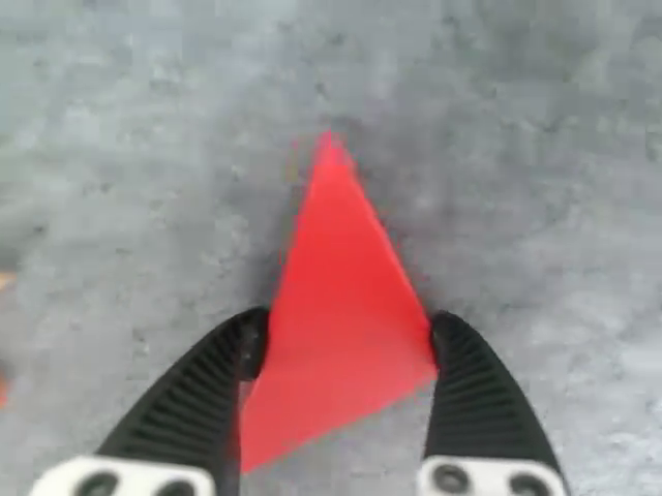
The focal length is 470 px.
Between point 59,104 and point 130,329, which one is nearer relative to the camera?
point 59,104

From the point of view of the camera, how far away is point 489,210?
0.105 m

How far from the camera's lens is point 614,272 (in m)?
0.110

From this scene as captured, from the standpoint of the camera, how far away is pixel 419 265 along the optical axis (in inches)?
4.32

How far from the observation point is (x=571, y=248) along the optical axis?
108 mm

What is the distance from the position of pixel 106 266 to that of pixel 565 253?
0.351 feet

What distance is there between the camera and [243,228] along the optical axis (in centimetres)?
10.7

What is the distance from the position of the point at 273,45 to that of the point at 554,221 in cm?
7.1

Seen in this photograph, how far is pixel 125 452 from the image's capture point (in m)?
0.078

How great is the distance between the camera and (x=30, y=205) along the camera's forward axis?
106 mm

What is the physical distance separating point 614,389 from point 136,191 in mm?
129

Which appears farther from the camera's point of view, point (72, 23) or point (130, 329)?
point (130, 329)

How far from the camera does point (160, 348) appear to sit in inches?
4.74

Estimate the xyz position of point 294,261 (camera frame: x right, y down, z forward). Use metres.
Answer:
(-0.007, 0.005, 0.107)

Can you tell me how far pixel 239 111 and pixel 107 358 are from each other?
7.3 centimetres

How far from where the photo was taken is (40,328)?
0.119 m

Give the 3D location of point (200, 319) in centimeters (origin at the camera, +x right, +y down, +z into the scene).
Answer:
(-3.1, 1.9, 11.7)

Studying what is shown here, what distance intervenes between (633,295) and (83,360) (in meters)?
0.137

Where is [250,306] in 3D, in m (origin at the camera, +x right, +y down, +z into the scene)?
(-0.018, 0.016, 0.114)

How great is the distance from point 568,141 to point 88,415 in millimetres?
138
